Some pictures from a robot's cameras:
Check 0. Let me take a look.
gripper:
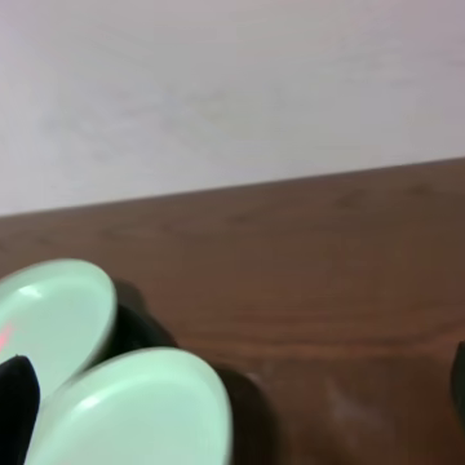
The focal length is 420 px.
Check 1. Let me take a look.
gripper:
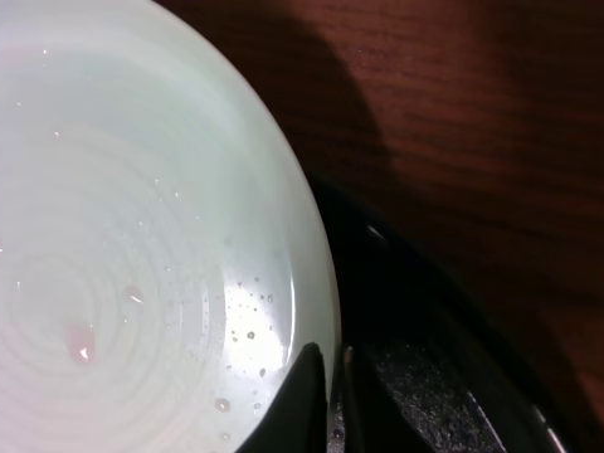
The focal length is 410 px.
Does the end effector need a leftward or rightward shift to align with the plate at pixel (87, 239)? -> left
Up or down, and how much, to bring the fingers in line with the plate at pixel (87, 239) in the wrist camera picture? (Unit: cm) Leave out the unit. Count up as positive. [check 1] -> 1.2
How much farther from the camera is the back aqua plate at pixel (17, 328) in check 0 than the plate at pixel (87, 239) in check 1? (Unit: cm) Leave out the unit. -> 28.0
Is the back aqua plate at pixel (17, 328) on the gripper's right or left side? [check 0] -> left
